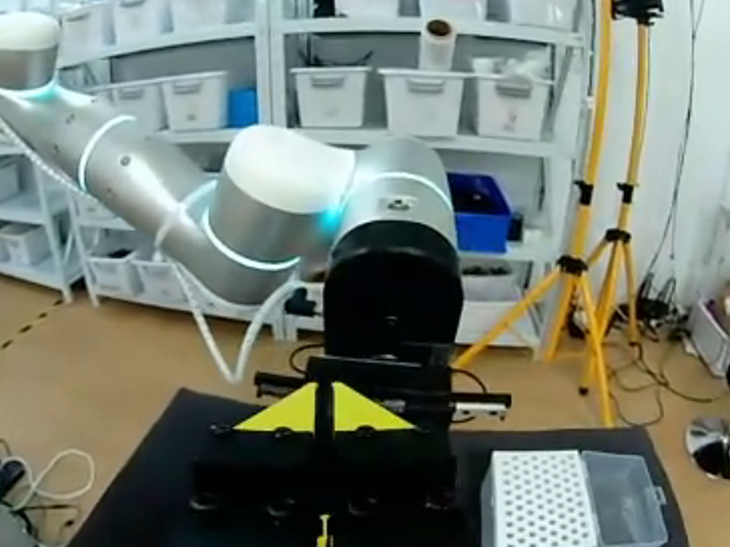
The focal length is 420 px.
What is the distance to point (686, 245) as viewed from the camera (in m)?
1.969

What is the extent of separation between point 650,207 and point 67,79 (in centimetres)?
341.1

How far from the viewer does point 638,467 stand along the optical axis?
39.6cm

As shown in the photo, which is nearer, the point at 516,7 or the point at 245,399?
the point at 516,7

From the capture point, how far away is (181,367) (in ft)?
5.581

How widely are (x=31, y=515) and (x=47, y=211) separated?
1620 mm

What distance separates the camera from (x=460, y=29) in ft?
4.130

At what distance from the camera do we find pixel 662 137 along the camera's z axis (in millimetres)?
1731

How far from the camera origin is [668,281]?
6.782 feet

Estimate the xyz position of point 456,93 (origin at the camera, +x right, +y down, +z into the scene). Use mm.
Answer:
(314, -593, 1298)

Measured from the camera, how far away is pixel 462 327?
5.855 feet

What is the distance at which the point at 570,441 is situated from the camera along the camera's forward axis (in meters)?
0.495

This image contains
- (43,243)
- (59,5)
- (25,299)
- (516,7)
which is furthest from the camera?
(43,243)

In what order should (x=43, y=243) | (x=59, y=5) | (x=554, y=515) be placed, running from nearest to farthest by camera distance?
1. (x=554, y=515)
2. (x=59, y=5)
3. (x=43, y=243)

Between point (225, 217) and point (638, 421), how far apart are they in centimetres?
182.0

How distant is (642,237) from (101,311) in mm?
3034

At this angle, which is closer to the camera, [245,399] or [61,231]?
[245,399]

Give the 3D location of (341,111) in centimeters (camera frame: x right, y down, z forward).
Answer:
(-7.9, -59.8, 148.1)

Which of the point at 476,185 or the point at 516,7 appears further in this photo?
the point at 476,185

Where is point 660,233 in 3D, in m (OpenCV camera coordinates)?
(1.672, -0.181, 1.950)

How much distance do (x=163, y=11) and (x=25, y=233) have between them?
5.801 ft

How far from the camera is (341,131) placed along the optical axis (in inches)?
59.06

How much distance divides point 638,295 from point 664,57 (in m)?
1.339
